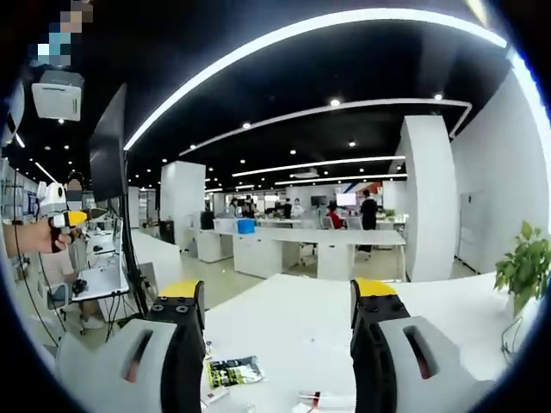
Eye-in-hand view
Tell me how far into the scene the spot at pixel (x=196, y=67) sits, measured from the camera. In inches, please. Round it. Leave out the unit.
63
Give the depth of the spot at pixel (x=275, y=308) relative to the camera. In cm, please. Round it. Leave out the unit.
74
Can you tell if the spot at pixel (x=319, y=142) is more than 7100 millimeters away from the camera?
No
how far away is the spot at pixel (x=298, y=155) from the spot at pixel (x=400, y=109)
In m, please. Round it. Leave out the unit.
3.10
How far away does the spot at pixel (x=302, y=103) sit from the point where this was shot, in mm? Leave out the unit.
2549
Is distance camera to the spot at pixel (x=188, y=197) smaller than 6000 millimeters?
Yes
